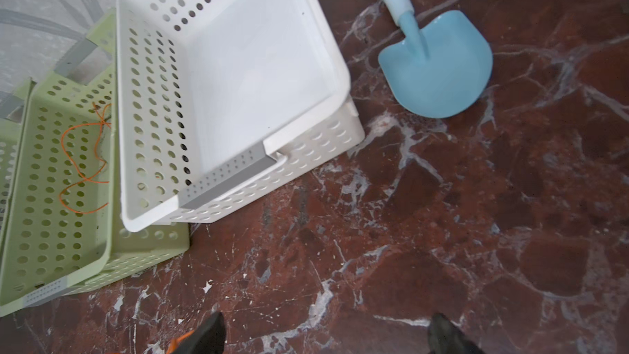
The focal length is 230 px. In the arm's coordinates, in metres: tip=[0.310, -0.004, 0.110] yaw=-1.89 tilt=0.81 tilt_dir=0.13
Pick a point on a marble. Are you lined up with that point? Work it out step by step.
Marble: at (490, 217)
Spot straight below the gripper: (375, 287)
Gap right in the image ≈ 0.085 m
Gap up in the image ≈ 0.047 m
Image right, in the arm's axes = (cos(yaw), sin(yaw)) = (cos(-1.89), sin(-1.89)) = (-0.314, -0.949)
Image up, in the arm's axes = (-sin(yaw), cos(yaw)) = (0.949, -0.314)
Move = gap right * image right + gap up * image up = 0.085 * (-0.314, -0.949) + 0.047 * (0.949, -0.314) = (0.018, -0.095) m
Goal = tip + move = (0.310, -0.004) + (0.018, -0.095) = (0.328, -0.099) m
Distance to move = sqrt(0.018^2 + (-0.095)^2) = 0.097 m
Lined up (within 0.02 m)? 0.097 >= 0.02, so no
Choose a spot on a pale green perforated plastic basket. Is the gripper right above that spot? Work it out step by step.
Pale green perforated plastic basket: at (68, 253)
Spot straight below the gripper: (375, 287)
Gap right in the image ≈ -0.406 m
Gap up in the image ≈ 0.028 m
Image right, in the arm's axes = (cos(yaw), sin(yaw)) = (cos(-1.89), sin(-1.89)) = (-0.314, -0.949)
Image up, in the arm's axes = (-sin(yaw), cos(yaw)) = (0.949, -0.314)
Move = gap right * image right + gap up * image up = -0.406 * (-0.314, -0.949) + 0.028 * (0.949, -0.314) = (0.154, 0.377) m
Goal = tip + move = (0.310, -0.004) + (0.154, 0.377) = (0.464, 0.373) m
Distance to move = sqrt(0.154^2 + 0.377^2) = 0.407 m
Lined up (within 0.02 m)? 0.407 >= 0.02, so no
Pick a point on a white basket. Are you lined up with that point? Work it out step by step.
White basket: at (239, 112)
Spot straight below the gripper: (375, 287)
Gap right in the image ≈ -0.148 m
Gap up in the image ≈ 0.177 m
Image right, in the arm's axes = (cos(yaw), sin(yaw)) = (cos(-1.89), sin(-1.89)) = (-0.314, -0.949)
Image up, in the arm's axes = (-sin(yaw), cos(yaw)) = (0.949, -0.314)
Move = gap right * image right + gap up * image up = -0.148 * (-0.314, -0.949) + 0.177 * (0.949, -0.314) = (0.214, 0.085) m
Goal = tip + move = (0.310, -0.004) + (0.214, 0.085) = (0.524, 0.081) m
Distance to move = sqrt(0.214^2 + 0.085^2) = 0.230 m
Lined up (within 0.02 m)? 0.230 >= 0.02, so no
